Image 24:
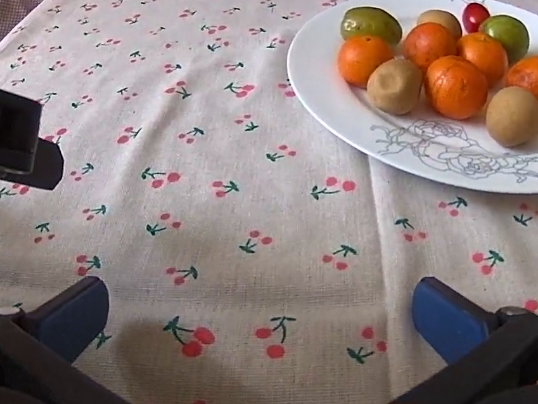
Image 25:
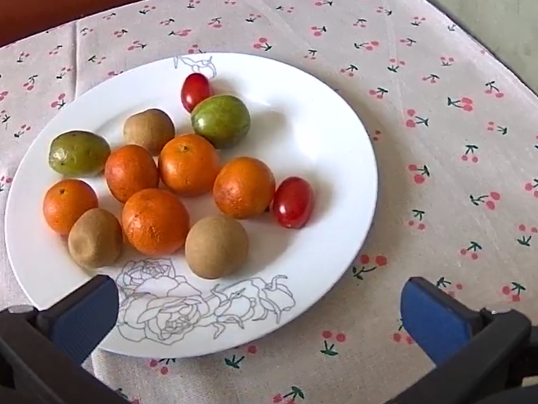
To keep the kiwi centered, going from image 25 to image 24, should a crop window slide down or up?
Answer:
Up.
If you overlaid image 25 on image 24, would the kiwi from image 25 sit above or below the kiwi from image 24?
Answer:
Below.
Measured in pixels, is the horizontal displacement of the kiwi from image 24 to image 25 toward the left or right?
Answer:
Left.
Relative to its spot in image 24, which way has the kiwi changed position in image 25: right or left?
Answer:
Left.
